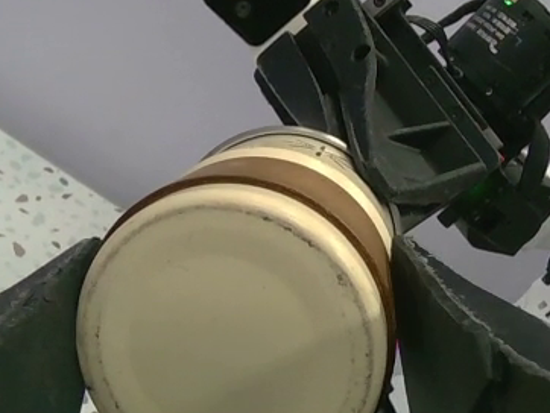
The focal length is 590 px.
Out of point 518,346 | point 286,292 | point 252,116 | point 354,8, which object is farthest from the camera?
point 252,116

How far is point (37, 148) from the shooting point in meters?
0.876

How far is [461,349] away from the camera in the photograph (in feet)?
0.308

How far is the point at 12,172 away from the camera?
768 millimetres

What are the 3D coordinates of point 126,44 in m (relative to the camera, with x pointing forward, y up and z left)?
(0.798, 0.222, 0.203)

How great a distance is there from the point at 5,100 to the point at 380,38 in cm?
77.0

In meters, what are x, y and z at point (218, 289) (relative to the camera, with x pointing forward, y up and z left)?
(0.113, -0.015, 0.011)

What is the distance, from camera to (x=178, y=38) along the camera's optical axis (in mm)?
782

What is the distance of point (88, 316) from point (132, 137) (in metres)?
0.765

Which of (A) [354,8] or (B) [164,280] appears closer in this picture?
(B) [164,280]

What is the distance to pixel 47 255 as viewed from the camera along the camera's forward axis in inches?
27.54

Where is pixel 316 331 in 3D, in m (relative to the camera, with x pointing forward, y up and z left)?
(0.112, -0.023, -0.008)

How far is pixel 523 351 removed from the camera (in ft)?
0.261

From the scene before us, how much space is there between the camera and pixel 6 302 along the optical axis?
103 mm

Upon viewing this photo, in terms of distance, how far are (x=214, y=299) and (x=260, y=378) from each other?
0.017 m

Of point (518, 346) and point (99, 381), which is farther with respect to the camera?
point (99, 381)

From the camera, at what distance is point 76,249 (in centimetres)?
13.2

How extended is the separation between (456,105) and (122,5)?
2.128ft

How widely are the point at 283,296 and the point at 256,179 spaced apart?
2.4 cm

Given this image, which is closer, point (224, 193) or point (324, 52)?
point (224, 193)

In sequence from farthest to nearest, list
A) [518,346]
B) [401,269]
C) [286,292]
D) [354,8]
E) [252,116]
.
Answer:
[252,116]
[354,8]
[401,269]
[286,292]
[518,346]

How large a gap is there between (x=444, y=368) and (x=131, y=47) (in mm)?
772

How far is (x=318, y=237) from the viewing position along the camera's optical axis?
0.109 metres
